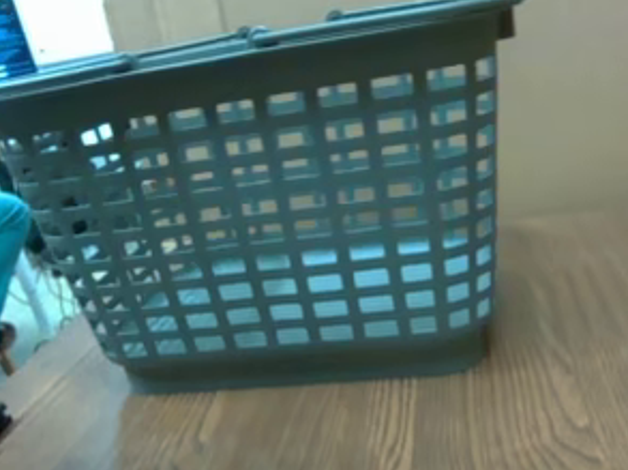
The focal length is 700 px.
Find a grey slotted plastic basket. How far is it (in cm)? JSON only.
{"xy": [256, 166], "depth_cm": 49.7}
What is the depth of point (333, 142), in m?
0.480
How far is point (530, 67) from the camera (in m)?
0.872
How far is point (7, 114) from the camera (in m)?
0.499
